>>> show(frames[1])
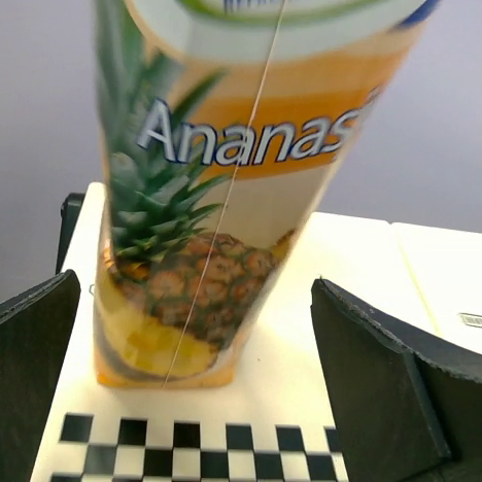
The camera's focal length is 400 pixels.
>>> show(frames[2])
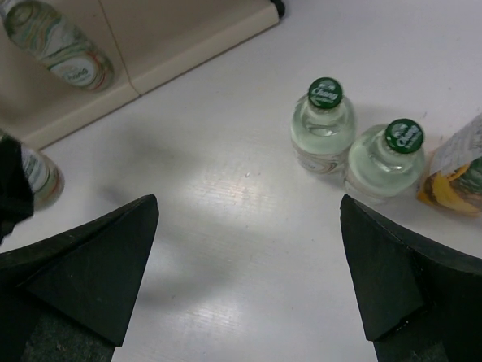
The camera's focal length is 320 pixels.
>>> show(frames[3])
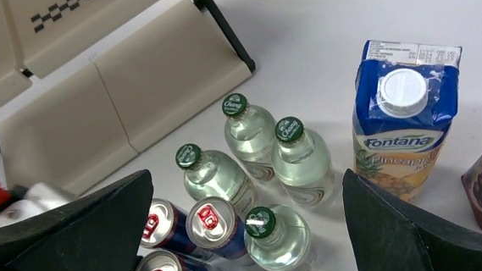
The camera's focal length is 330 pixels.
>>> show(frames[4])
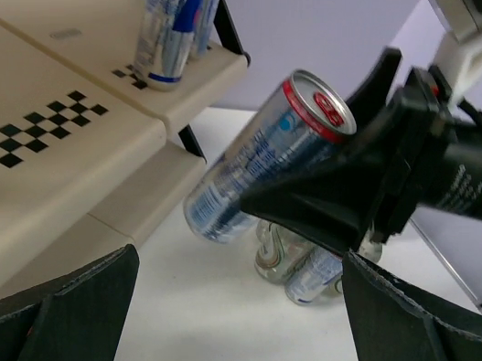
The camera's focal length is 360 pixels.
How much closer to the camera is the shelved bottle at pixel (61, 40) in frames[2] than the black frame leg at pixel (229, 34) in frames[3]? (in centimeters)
17.7 cm

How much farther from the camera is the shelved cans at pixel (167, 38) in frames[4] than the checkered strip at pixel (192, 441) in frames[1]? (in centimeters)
16.5 cm

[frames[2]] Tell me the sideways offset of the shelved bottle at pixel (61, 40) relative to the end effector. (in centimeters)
Left: 22.4 cm

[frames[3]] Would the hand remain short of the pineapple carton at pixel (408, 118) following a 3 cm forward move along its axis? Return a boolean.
True

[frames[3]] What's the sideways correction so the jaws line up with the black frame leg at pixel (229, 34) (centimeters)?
Left: 4.3 cm

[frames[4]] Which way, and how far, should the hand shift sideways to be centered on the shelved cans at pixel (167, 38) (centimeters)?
Left: 8.0 cm

